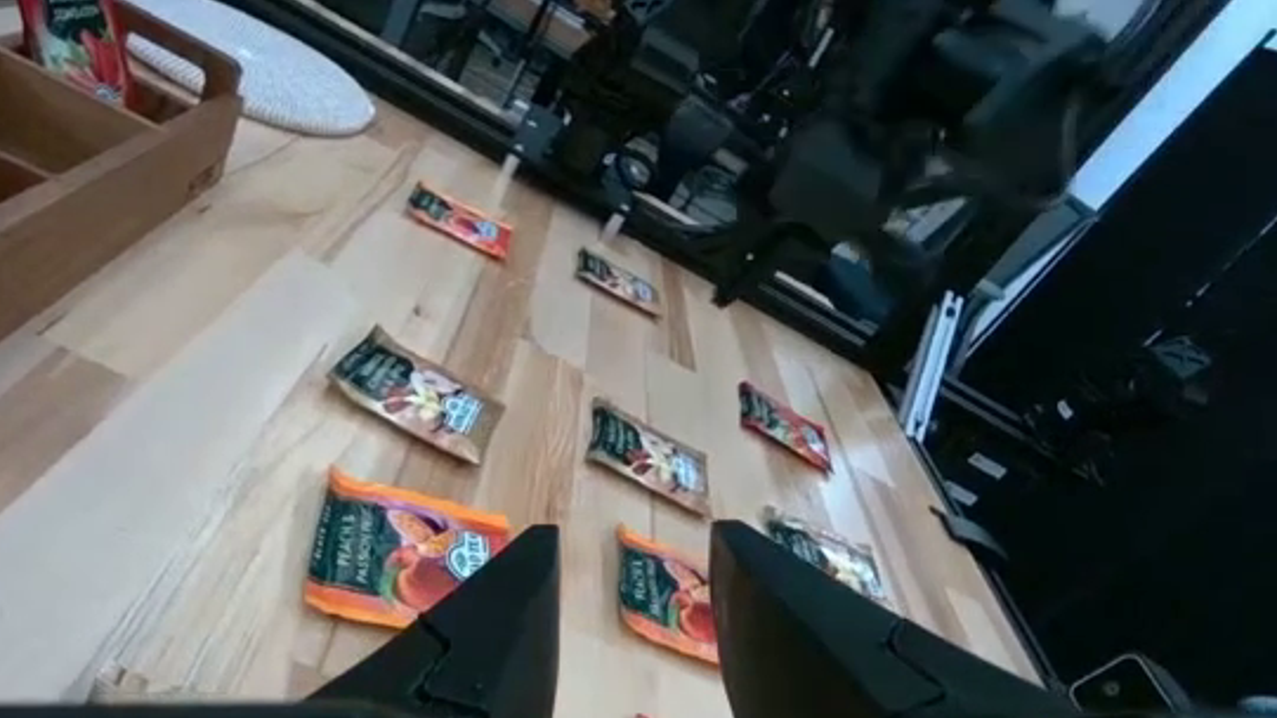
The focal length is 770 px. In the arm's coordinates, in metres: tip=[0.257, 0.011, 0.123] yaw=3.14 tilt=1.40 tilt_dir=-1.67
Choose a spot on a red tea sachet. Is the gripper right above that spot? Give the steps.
Red tea sachet: at (71, 38)
Going straight down, the gripper lands: below the image
Offset right in the image ~ -0.226 m
Offset up in the image ~ 0.294 m
Image right, in the arm's axes = (cos(yaw), sin(yaw)) = (cos(3.14), sin(3.14)) = (-1.000, 0.002)
Image up, in the arm's axes = (-sin(yaw), cos(yaw)) = (-0.002, -1.000)
Move = offset right * image right + offset up * image up = -0.226 * (-1.000, 0.002) + 0.294 * (-0.002, -1.000) = (0.225, -0.294) m
Goal = tip + move = (0.257, 0.011) + (0.225, -0.294) = (0.482, -0.283) m
Distance to move = sqrt(0.225**2 + (-0.294)**2) = 0.370 m
Lined up (within 0.02 m)? 0.370 >= 0.02, so no
